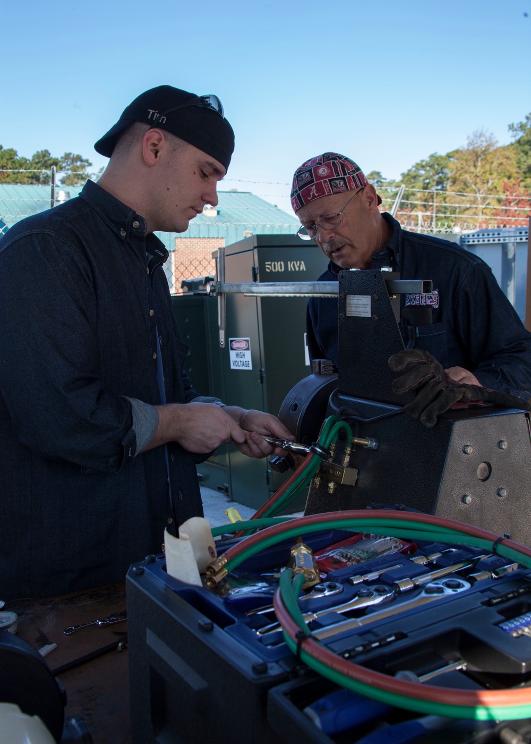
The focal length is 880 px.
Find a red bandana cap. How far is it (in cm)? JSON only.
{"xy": [326, 178], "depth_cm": 212.0}
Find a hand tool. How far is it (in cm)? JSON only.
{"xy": [398, 608], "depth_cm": 108.6}
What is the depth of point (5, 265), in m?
1.593
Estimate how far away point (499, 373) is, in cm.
184.9
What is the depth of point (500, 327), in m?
1.938
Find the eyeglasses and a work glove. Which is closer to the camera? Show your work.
Eyeglasses: pixel (325, 221), depth ≈ 216.6 cm
Work glove: pixel (439, 388), depth ≈ 139.7 cm
Compare the depths: 139.7 < 216.6
Closer to the camera: work glove
